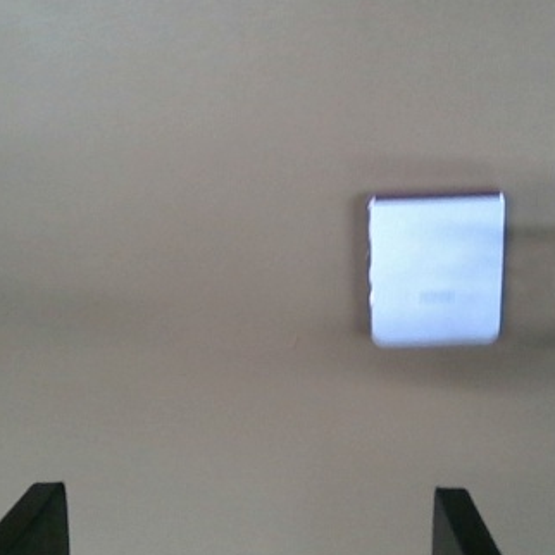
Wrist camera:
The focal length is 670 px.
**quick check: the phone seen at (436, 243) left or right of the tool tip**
right

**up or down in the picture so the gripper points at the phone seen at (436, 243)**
up

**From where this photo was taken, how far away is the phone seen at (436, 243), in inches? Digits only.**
14.7

